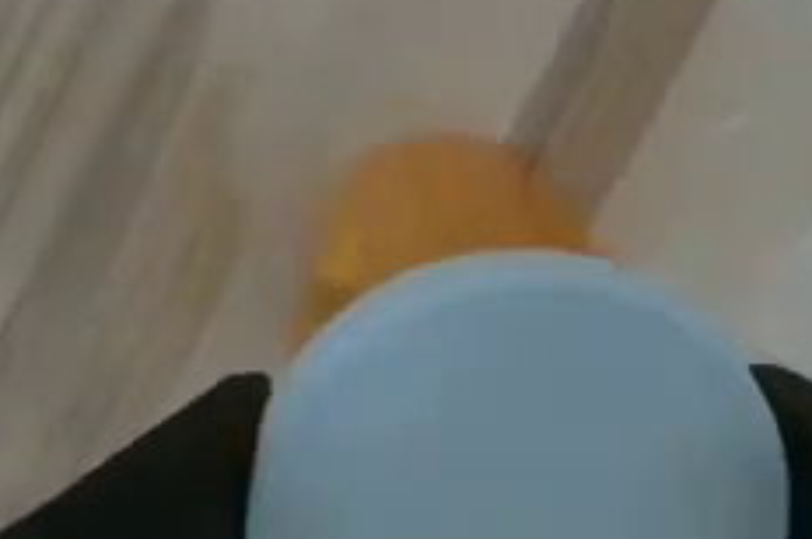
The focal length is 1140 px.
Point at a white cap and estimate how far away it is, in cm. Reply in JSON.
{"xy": [516, 502], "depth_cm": 8.8}
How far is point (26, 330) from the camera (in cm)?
15.0
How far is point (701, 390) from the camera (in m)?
0.087
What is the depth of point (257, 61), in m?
0.142
